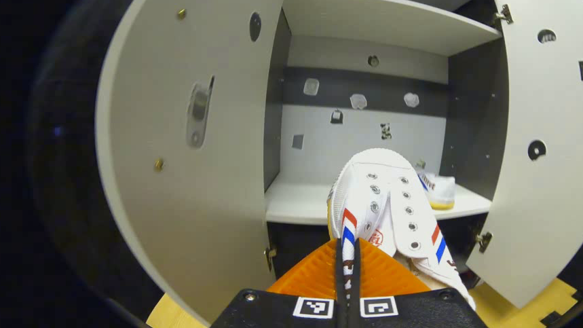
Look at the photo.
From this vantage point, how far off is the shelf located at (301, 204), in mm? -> 404 mm
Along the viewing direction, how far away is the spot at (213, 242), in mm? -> 177 mm
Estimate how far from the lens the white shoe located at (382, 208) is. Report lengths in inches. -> 6.3 in
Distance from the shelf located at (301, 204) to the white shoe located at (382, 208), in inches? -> 10.0 in
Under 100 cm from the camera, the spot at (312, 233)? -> yes
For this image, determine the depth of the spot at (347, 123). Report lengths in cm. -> 60.8 cm
